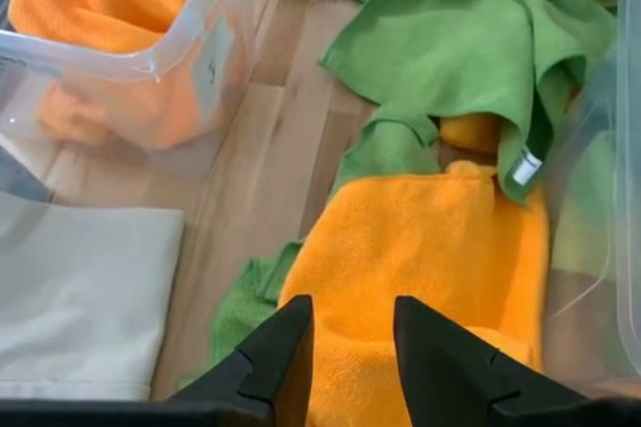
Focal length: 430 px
<question>If the gripper wants to line up with the orange towel @ [436, 266], which way should it move laterally?
[1] right
[2] left</question>
<answer>1</answer>
<question>To end up at the white canvas tote bag @ [37, 287], should the orange towel @ [436, 266] be nudged left or right?
[1] left
[2] right</question>
<answer>1</answer>
